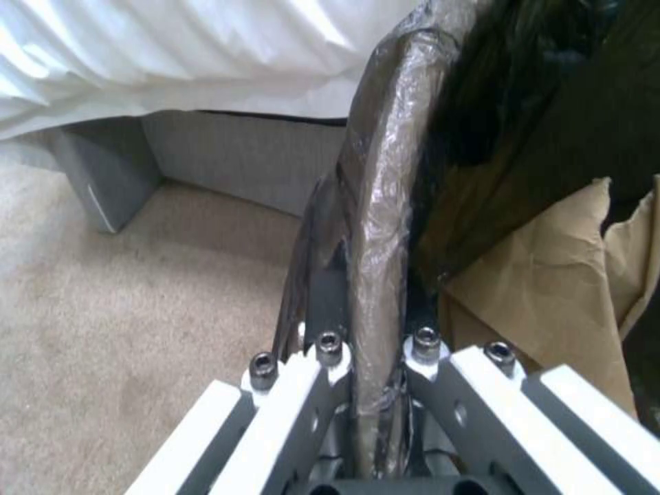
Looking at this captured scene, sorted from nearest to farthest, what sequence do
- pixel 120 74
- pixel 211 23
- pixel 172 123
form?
pixel 211 23 → pixel 120 74 → pixel 172 123

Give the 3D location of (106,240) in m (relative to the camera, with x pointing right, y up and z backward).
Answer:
(-0.415, 0.014, -0.621)

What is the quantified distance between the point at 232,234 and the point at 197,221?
81 millimetres

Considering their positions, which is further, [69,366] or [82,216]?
[82,216]

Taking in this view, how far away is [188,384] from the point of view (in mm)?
446

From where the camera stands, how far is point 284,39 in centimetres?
30.2

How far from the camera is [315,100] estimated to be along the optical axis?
1.139ft

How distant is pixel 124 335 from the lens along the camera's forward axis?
49.6cm

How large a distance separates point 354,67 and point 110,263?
516mm

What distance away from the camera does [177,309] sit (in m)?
0.520

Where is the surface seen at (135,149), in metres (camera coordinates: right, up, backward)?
(-0.378, 0.148, -0.651)

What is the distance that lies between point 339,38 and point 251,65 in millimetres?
104

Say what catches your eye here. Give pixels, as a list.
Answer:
- brown paper bag (549,303)

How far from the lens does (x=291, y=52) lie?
0.307 m

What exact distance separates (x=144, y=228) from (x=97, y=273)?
0.099 metres

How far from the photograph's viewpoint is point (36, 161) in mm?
539

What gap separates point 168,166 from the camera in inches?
27.47
